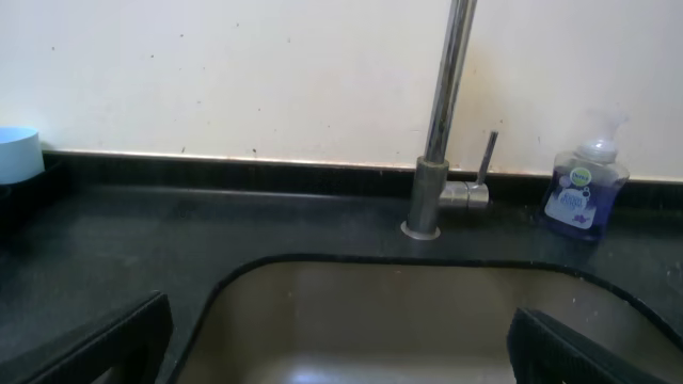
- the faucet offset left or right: 0.11m to the right.
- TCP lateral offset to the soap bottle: 0.30m to the right.
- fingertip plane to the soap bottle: 0.32m.
